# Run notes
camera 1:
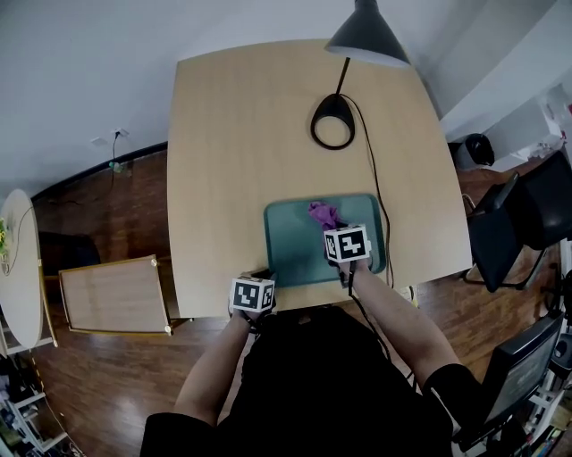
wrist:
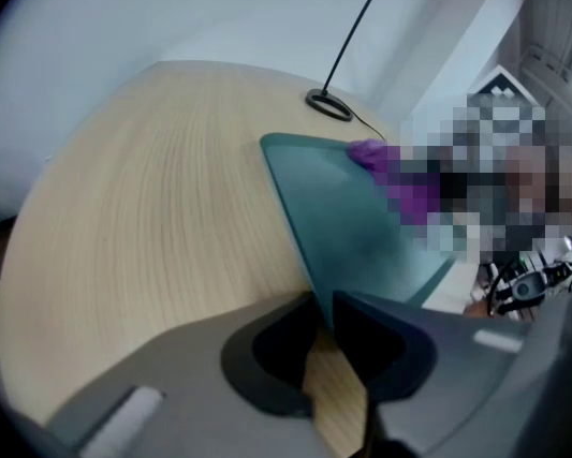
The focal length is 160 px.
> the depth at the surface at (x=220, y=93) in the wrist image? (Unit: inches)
Roughly 9.8 inches
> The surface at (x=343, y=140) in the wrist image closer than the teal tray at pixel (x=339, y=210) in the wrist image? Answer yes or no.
No
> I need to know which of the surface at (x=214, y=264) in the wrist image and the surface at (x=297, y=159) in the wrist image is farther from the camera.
The surface at (x=297, y=159) in the wrist image
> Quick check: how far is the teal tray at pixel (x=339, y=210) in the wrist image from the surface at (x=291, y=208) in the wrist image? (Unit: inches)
Roughly 2.1 inches
